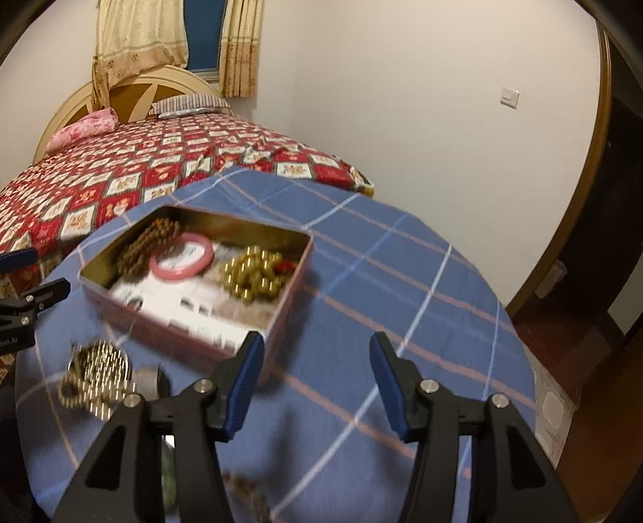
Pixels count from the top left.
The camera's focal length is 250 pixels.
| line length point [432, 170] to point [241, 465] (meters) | 1.49 |
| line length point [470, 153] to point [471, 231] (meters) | 0.41 |
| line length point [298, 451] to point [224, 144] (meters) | 0.76 |
